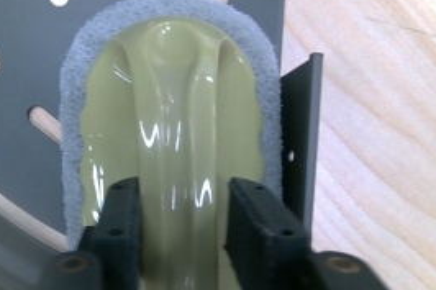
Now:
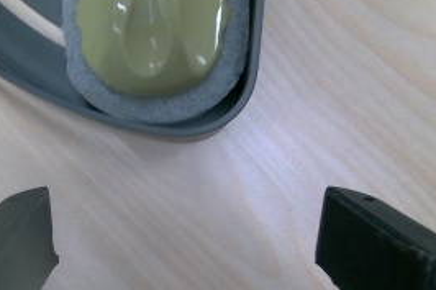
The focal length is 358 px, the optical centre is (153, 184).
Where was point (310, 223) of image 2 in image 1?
out of view
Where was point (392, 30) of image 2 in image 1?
[429, 223]
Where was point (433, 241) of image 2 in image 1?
on the gripper
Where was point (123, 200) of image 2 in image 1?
out of view
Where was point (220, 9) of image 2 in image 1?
hidden
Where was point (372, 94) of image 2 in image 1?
out of view
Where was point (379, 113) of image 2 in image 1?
out of view
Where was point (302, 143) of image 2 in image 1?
out of view
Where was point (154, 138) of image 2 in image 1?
out of view
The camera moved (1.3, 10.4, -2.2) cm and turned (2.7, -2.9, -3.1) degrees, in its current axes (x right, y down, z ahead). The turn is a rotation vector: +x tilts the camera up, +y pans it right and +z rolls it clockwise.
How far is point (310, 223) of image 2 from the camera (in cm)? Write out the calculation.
In image 1: out of view, so can't triangulate
Depth by eye ≈ 17.6 cm
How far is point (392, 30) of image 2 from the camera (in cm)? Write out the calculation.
In image 1: (429, 223)
Lens distortion: small
Corrected for the turn = (429, 223) rotated by (-2.7, 2.9, 3.1) degrees = (458, 258)
Disparity in y = 258 − 30 = 228 px
Pixels from centre = 258 − 184 = 74 px
Depth = (focal length × move down − pixels from centre × move ahead) / disparity = (358 × 10.4 − 74 × (-2.2)) / 228 = (3723.2 − (-162.8)) / 228 = 3886 / 228 = 17.0 cm
